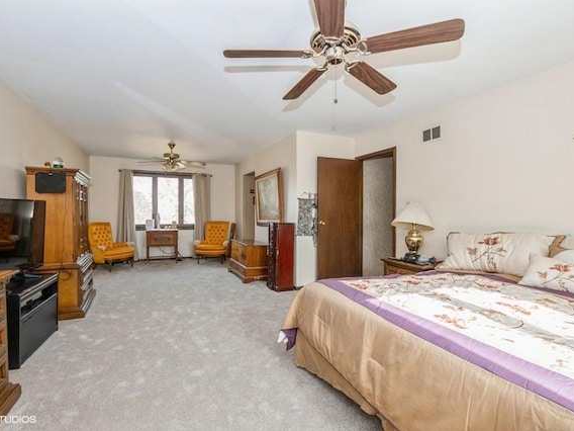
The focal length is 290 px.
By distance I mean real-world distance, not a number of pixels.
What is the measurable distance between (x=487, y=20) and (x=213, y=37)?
1.81 metres

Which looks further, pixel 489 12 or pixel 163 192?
pixel 163 192

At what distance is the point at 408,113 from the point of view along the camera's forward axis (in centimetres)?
370

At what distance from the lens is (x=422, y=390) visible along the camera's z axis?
1173 mm

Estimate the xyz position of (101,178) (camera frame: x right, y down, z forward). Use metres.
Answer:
(-4.17, -0.83, 6.35)

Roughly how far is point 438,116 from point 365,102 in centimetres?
91

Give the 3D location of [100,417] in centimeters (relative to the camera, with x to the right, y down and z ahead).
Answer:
(-105, 113, 159)

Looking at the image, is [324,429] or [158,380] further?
[158,380]

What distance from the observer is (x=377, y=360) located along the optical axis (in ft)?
4.69

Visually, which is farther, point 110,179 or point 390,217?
point 110,179

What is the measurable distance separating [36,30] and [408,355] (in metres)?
2.98

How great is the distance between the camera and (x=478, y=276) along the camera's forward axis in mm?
2394

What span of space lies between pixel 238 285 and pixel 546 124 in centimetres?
401

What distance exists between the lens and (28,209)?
2.51 meters

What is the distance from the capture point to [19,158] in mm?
3060

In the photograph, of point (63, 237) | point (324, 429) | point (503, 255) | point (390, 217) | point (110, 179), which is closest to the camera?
point (324, 429)

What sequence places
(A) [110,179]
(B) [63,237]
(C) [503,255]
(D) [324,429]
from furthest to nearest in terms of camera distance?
(A) [110,179] > (B) [63,237] > (C) [503,255] > (D) [324,429]

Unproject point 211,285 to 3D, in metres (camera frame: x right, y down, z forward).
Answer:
(-1.19, 1.10, 4.52)

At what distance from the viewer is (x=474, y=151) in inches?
123

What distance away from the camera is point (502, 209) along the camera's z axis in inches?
114

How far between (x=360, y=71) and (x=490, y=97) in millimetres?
1886

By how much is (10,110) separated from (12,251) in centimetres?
154

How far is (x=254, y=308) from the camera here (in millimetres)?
3488
